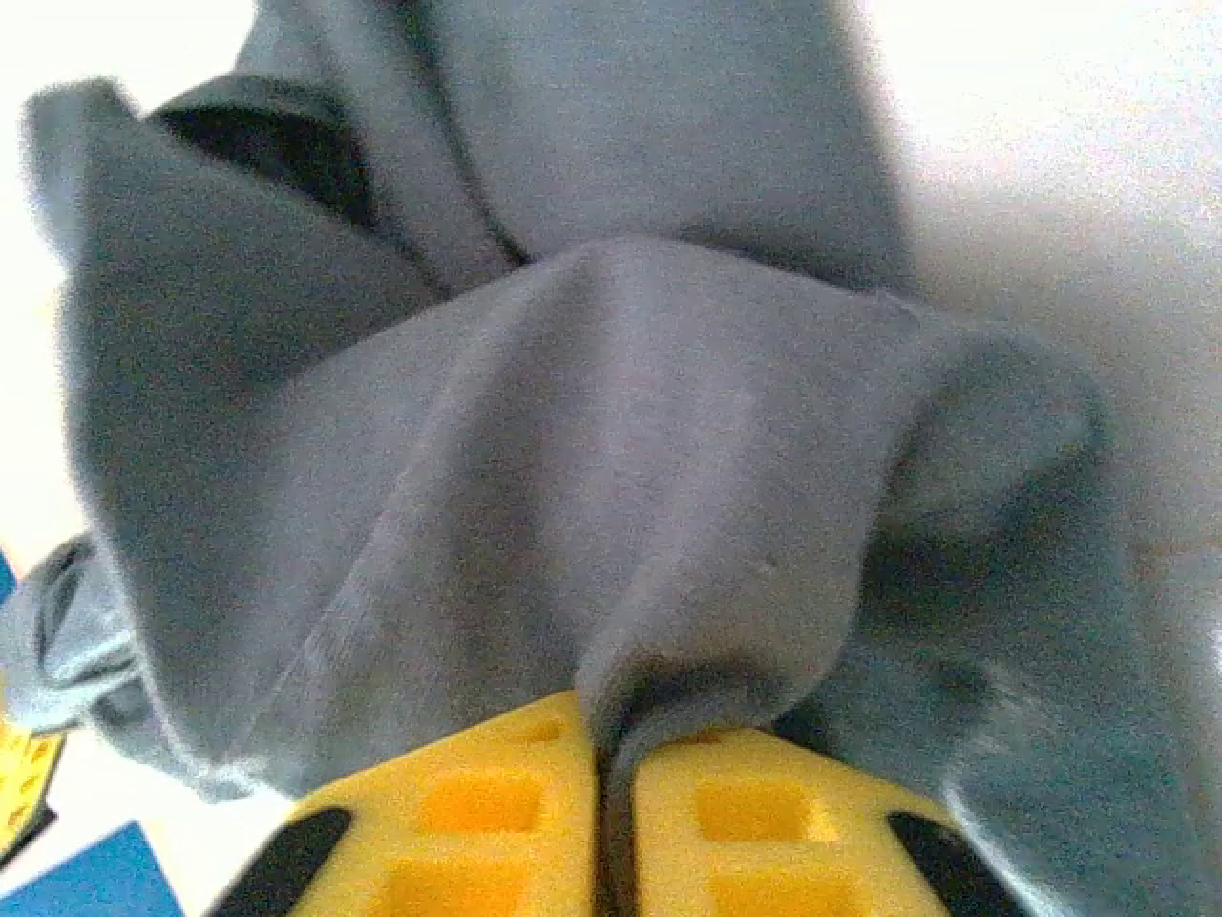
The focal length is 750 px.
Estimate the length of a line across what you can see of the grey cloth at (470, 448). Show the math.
Real size ≈ 13.6 cm
Edges: (69, 426), (1112, 484)
Size in the image = √((1112 - 69)² + (484 - 426)²) = 1045 px
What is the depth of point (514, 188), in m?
0.125
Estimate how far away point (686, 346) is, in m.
0.088
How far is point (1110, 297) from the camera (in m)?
0.079
